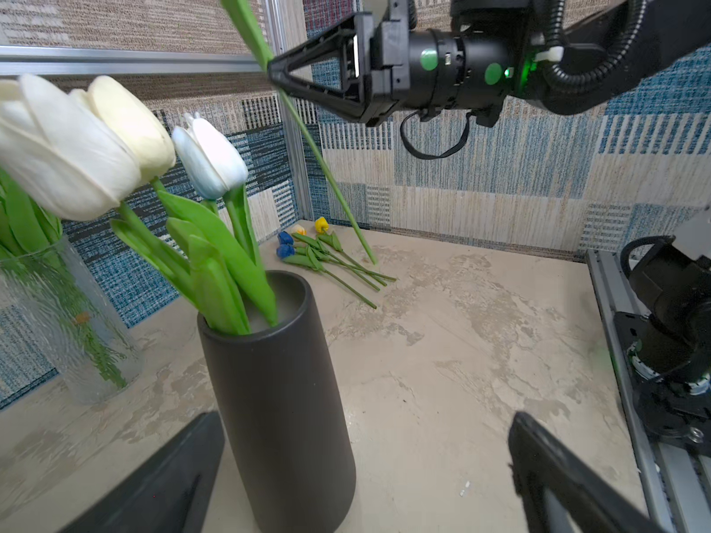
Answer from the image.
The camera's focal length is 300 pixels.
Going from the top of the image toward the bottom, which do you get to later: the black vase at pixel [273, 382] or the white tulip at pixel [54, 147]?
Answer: the black vase
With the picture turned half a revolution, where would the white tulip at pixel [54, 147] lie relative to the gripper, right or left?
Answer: right
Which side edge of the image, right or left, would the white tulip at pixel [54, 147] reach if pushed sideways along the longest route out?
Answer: right
